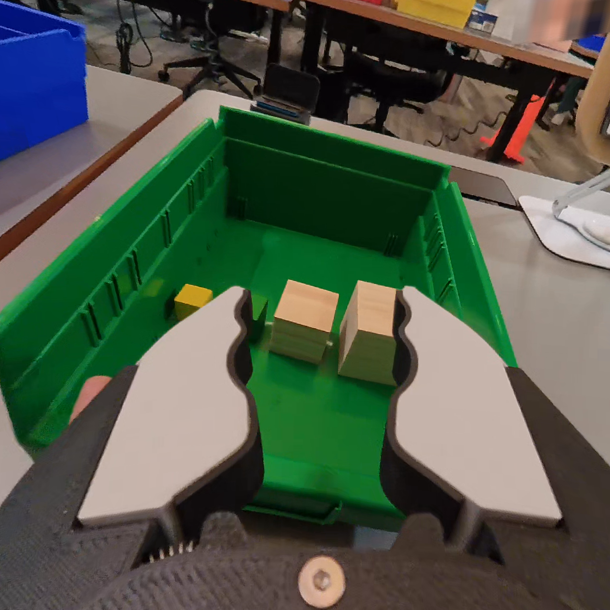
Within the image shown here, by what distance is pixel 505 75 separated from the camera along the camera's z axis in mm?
1572

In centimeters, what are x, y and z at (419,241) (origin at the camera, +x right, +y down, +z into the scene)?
(10.9, -5.9, 35.7)

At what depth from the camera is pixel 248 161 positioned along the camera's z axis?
0.370 metres

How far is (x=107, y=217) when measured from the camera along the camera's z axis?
204 mm

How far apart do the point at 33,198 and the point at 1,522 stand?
0.403 meters

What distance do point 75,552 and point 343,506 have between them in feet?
0.445

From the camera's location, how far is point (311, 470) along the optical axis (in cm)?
17.5

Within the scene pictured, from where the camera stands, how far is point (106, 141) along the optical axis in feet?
1.619

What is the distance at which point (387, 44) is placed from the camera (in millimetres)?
1671

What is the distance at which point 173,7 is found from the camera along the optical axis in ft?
5.070

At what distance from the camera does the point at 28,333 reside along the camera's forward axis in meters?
0.161

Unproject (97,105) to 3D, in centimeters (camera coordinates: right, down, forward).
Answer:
(-28.0, -27.2, 56.0)

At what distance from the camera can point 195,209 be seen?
0.314 m

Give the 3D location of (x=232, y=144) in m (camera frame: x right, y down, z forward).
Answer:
(-0.063, -0.145, 0.361)
